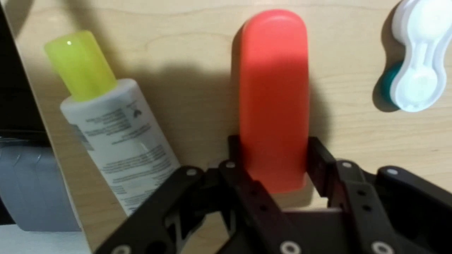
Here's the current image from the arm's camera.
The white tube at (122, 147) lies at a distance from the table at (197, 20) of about 3.1 inches.
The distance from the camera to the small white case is 5.5 inches.
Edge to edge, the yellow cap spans 0.9 inches.
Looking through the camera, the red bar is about 5.5 inches away.
